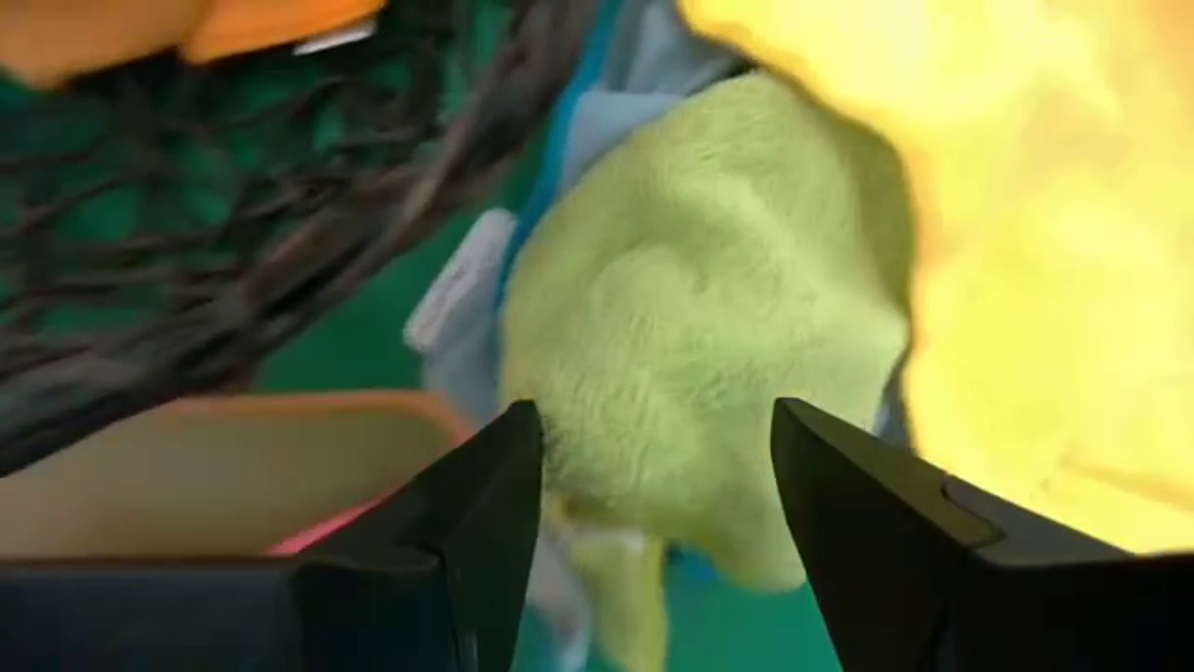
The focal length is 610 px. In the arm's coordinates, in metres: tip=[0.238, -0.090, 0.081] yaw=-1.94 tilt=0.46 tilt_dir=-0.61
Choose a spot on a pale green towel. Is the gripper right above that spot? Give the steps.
Pale green towel: pixel (691, 318)
Spot straight below the gripper: (643, 433)
Gap right in the image: about 0.012 m
Gap up in the image: about 0.024 m
Image right, in the arm's axes = (cos(yaw), sin(yaw)) = (cos(-1.94), sin(-1.94)) = (-0.361, -0.933)
Image up, in the arm's axes = (-sin(yaw), cos(yaw)) = (0.933, -0.361)
Move = gap right * image right + gap up * image up = 0.012 * (-0.361, -0.933) + 0.024 * (0.933, -0.361) = (0.018, -0.020) m
Target = tip + move = (0.238, -0.090) + (0.018, -0.020) = (0.256, -0.110) m
Length of the move = sqrt(0.018^2 + (-0.020)^2) = 0.027 m
Lined up (within 0.02 m)? 0.027 >= 0.02, so no
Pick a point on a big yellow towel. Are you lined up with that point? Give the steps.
Big yellow towel: pixel (1008, 245)
Spot straight below the gripper: (643, 433)
Gap right in the image: about 0.124 m
Gap up in the image: about 0.052 m
Image right, in the arm's axes = (cos(yaw), sin(yaw)) = (cos(-1.94), sin(-1.94)) = (-0.361, -0.933)
Image up, in the arm's axes = (-sin(yaw), cos(yaw)) = (0.933, -0.361)
Move = gap right * image right + gap up * image up = 0.124 * (-0.361, -0.933) + 0.052 * (0.933, -0.361) = (0.004, -0.134) m
Target = tip + move = (0.238, -0.090) + (0.004, -0.134) = (0.242, -0.224) m
Length of the move = sqrt(0.004^2 + (-0.134)^2) = 0.134 m
Lined up (within 0.02 m)? 0.134 >= 0.02, so no
